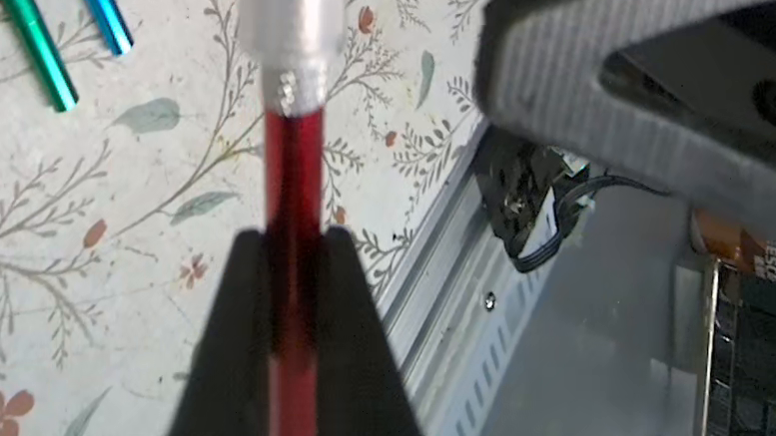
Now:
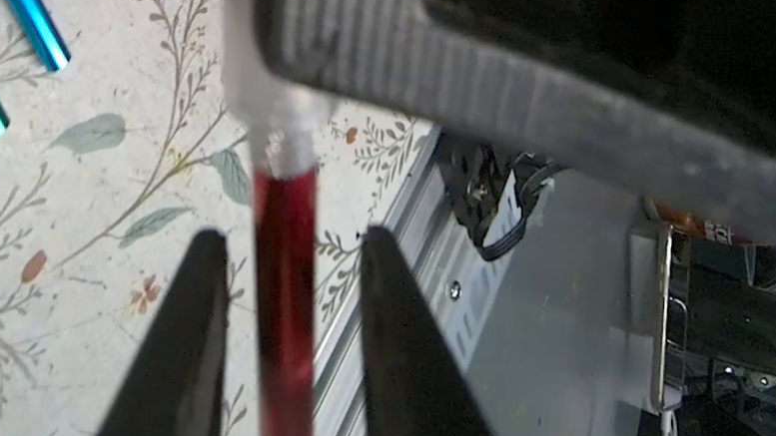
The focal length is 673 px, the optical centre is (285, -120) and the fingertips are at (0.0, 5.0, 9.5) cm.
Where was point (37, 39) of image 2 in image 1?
[104, 25]
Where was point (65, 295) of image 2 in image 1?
[121, 263]
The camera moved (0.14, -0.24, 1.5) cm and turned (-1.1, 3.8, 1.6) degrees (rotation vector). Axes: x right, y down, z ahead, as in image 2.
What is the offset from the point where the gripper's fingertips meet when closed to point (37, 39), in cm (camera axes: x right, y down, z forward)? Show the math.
Match in image 1: (104, 25)
Lens distortion: small
Without the rotation = (104, 25) rotated by (1.1, -3.8, -1.6) degrees = (60, 20)
Parallax in x = 60 - 37 = 23 px
Pixels from centre = 60 - 285 = -225 px
Depth = (focal length · move right - pixels from centre · move ahead) / parallax = (673 · 0.14 - (-225) · 1.5) / 23 = (94.22 - (-337.5)) / 23 = 431.72 / 23 = 18.8 cm
Right of the camera ≈ -6.9 cm
Down from the camera ≈ 4.2 cm
From the fingertips = (right, down, depth) - fingertips = (-6.9, 4.2, 18.8) - (0.0, 5.0, 9.5) = (-6.9, -0.8, 9.3) cm
If I closed now, would that point be between the fingertips? no
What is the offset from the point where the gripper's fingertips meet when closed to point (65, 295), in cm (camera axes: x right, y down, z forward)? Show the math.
Match in image 1: (121, 263)
Lens distortion: small
Without the rotation = (121, 263) rotated by (1.1, -3.8, -1.6) degrees = (86, 258)
Parallax in y = 258 - 295 = -37 px
Pixels from centre = 258 - (-120) = 378 px
Depth = (focal length · move down - pixels from centre · move ahead) / parallax = (673 · (-0.24) - 378 · 1.5) / (-37) = (-161.52 - 567) / (-37) = -728.52 / (-37) = 19.7 cm
Right of the camera ≈ -6.5 cm
Down from the camera ≈ 11.4 cm
From the fingertips = (right, down, depth) - fingertips = (-6.5, 11.4, 19.7) - (0.0, 5.0, 9.5) = (-6.5, 6.4, 10.2) cm
If I closed now, would that point be between the fingertips? no
